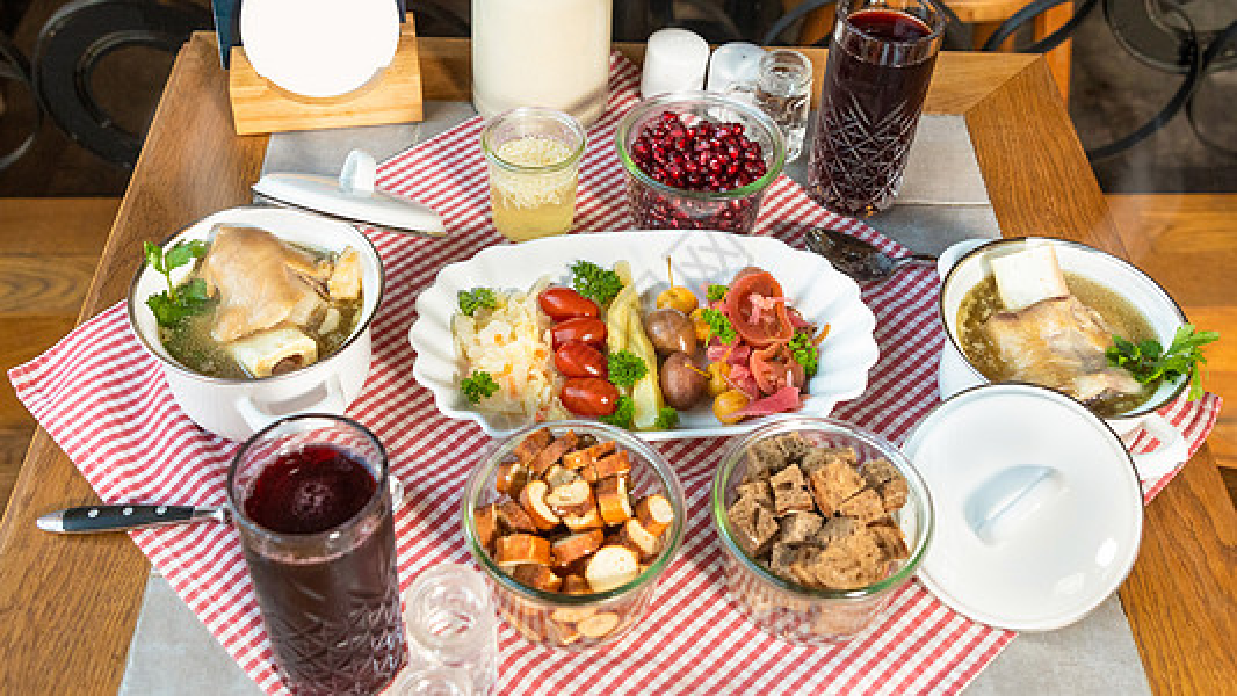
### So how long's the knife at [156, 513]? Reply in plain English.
The actual length of the knife at [156, 513] is close to 0.201 meters.

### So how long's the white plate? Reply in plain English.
The actual length of the white plate is close to 0.276 meters.

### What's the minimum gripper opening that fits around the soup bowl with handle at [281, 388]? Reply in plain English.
The soup bowl with handle at [281, 388] has a width of 0.138 meters.

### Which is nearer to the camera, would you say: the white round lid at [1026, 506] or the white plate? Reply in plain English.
Comparing the white round lid at [1026, 506] with the white plate, the nearer to the camera is the white round lid.

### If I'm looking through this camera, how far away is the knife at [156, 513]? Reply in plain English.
The knife at [156, 513] sits 0.996 meters from the camera.

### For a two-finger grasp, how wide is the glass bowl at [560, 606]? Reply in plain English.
In reality, the glass bowl at [560, 606] is 0.117 meters wide.

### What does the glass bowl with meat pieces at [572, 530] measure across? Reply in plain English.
The real width of the glass bowl with meat pieces at [572, 530] is roughly 0.112 meters.

